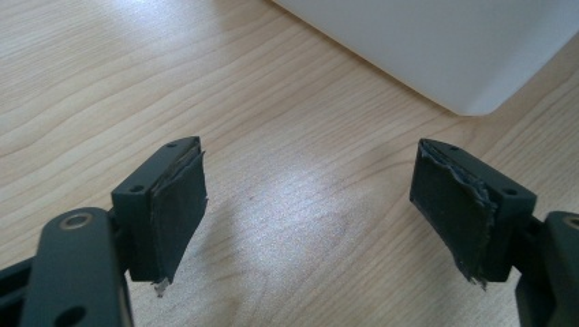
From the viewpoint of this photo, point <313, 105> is 14.8cm away.
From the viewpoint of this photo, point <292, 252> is 11.4cm away.
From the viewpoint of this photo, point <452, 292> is 10.6cm away.
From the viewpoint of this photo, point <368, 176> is 12.9cm away.
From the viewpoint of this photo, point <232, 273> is 11.0cm away.
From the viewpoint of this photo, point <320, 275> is 10.9cm away.
